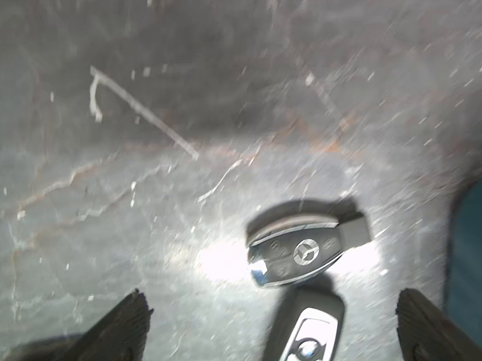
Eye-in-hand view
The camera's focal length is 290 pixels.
Check: the black car key at 294,248 lies to the left of the end effector? Nope
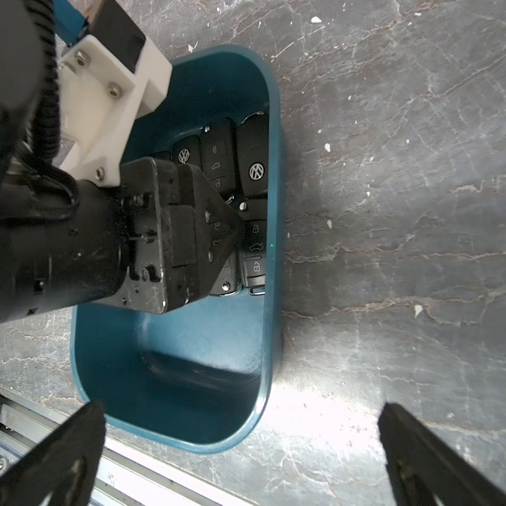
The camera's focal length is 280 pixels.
Check: the teal storage box at 178,371 lies to the left of the end effector? Yep
